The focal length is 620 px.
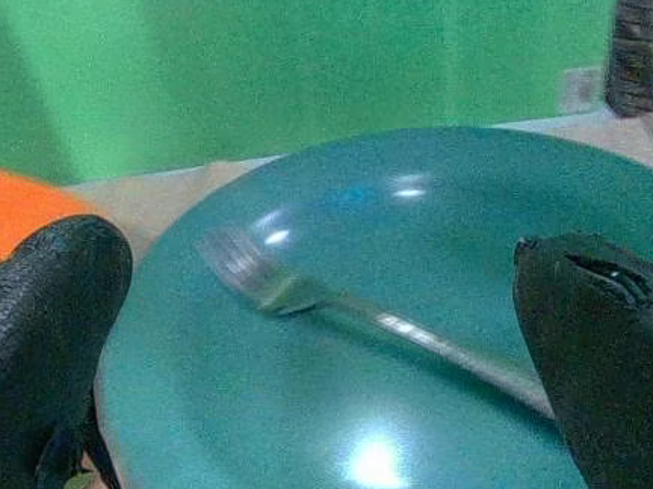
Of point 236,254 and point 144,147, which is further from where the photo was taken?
point 144,147

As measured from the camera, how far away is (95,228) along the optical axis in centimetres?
8.9

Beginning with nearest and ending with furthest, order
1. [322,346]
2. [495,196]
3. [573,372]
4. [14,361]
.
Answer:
[14,361], [573,372], [322,346], [495,196]

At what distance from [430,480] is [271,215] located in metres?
0.139

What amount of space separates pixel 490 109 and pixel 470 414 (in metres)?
0.203

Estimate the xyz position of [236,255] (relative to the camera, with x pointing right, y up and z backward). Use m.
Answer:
(-0.040, -0.005, -0.269)

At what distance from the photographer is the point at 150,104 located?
0.353 m

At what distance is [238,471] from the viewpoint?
0.191m

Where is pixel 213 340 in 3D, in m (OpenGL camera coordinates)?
(-0.044, -0.037, -0.238)

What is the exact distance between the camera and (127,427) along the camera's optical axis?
0.633 ft

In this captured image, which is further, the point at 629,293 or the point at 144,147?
the point at 144,147

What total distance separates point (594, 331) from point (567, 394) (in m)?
0.012

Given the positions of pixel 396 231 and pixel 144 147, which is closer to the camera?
pixel 396 231

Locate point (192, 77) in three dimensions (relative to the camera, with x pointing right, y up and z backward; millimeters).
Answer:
(-77, 95, -343)

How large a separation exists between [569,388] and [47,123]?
1.152 ft

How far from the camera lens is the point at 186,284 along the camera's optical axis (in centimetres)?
25.3

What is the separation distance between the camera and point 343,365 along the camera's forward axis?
23.3 centimetres

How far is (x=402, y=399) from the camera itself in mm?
219

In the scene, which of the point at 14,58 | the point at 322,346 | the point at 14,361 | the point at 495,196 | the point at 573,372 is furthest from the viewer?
the point at 14,58

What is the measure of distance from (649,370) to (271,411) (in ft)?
0.528

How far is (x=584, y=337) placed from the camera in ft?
0.279

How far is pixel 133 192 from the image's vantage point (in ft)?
1.215
